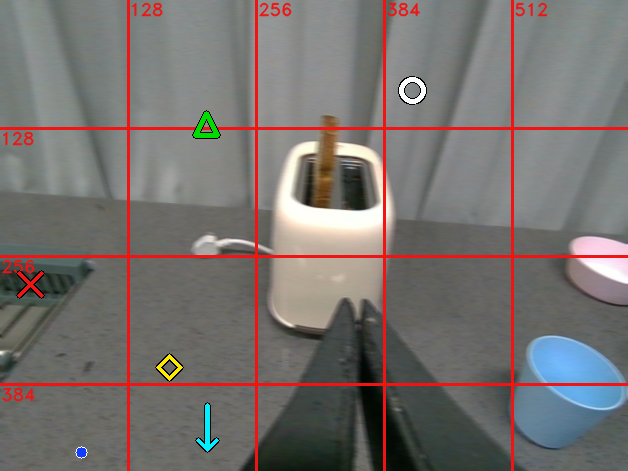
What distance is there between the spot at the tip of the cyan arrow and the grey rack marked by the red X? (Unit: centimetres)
roughly 41.7 cm

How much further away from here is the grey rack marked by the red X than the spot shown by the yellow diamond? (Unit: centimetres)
roughly 15.9 cm

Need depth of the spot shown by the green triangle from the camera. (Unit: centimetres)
roughly 64.9 cm

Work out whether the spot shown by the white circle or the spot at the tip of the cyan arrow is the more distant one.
the spot shown by the white circle

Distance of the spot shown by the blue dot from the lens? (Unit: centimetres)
roughly 34.1 cm

